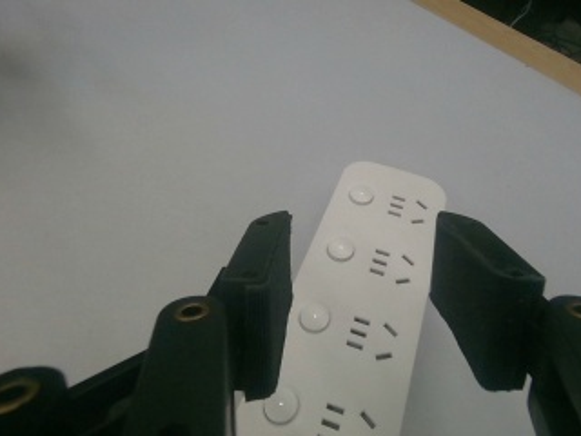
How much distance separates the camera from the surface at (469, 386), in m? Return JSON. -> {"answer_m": 0.204}
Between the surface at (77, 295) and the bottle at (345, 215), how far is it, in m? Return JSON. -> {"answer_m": null}
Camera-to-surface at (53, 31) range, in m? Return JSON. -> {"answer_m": 0.412}
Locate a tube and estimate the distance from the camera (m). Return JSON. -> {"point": null, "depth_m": null}
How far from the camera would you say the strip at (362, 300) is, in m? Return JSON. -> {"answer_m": 0.197}
